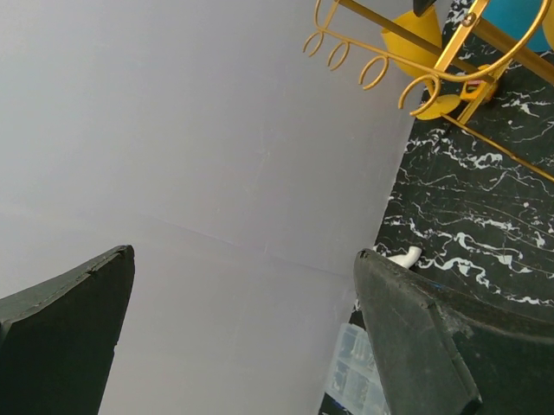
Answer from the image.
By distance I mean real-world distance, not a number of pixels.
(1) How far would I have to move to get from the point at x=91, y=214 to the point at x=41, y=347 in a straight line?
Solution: 51.7 cm
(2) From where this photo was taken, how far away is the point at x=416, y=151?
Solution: 73.5 cm
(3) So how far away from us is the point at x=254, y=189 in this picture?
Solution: 64.6 cm
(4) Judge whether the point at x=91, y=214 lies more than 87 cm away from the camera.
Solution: no
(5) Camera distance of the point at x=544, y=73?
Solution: 31.1 cm
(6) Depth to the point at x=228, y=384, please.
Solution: 67.4 cm
